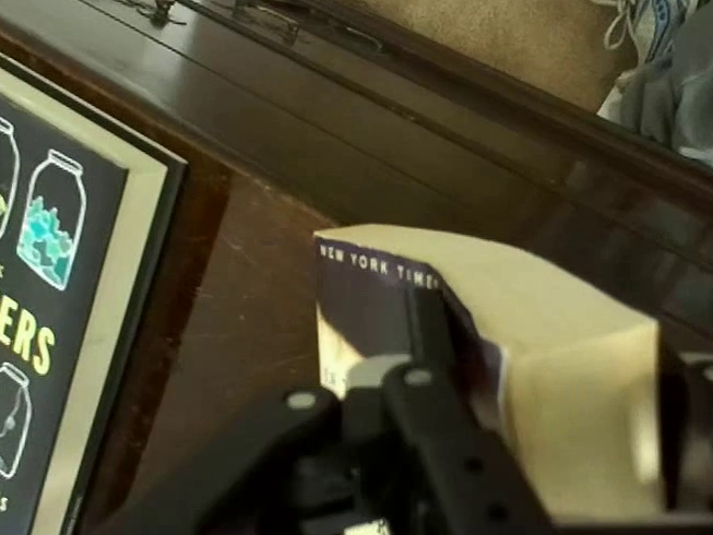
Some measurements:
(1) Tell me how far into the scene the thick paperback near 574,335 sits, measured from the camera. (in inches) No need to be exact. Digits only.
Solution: 6
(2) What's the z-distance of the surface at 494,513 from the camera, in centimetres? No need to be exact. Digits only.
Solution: 9
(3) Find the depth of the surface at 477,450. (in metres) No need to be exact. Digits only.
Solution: 0.10
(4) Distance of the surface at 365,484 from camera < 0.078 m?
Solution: no
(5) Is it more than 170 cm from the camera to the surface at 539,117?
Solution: no
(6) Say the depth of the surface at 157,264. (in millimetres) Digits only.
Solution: 293
